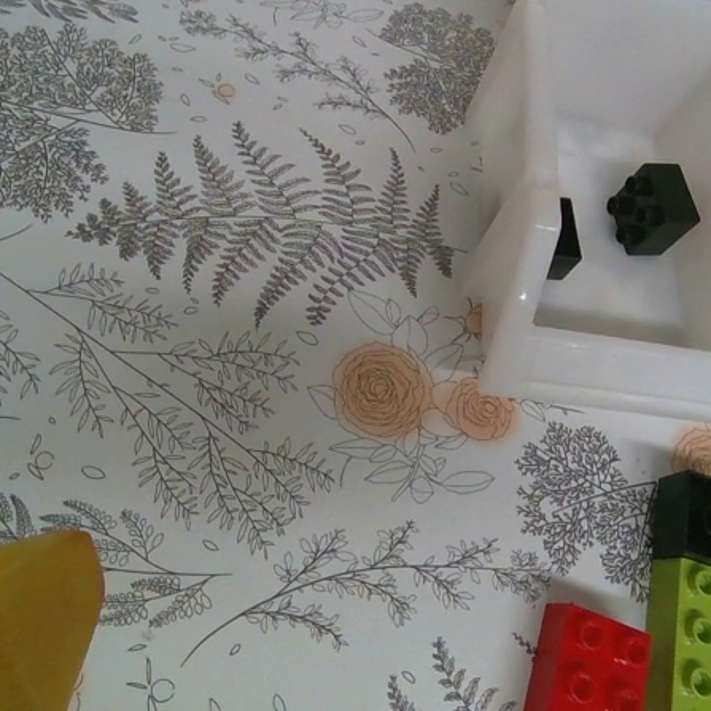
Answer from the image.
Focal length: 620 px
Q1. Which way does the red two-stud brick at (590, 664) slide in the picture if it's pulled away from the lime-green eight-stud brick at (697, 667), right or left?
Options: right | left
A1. left

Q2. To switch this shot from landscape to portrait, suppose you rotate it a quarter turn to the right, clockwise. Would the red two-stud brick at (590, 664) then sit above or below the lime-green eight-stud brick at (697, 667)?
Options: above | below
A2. above

